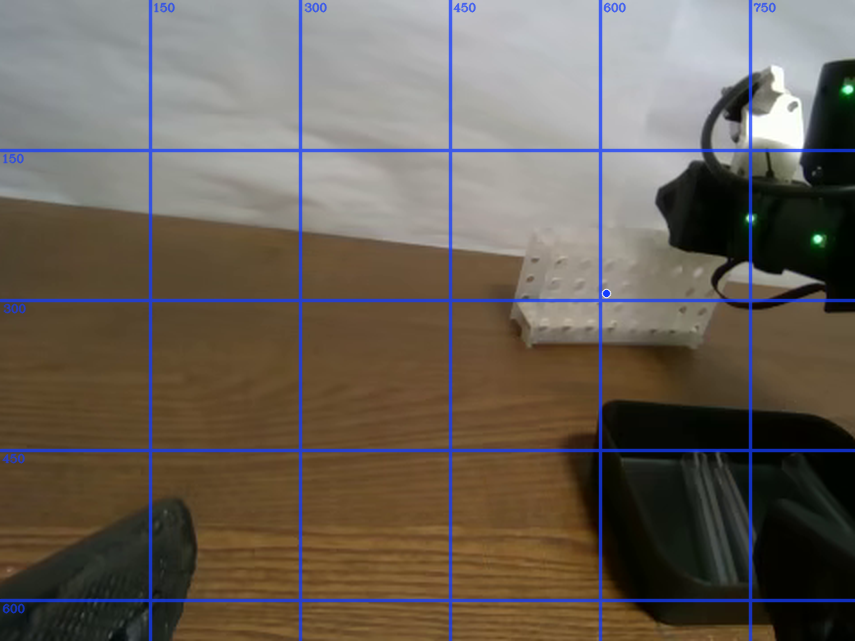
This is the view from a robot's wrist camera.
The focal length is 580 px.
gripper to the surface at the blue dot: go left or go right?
right
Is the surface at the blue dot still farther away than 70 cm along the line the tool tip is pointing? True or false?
false
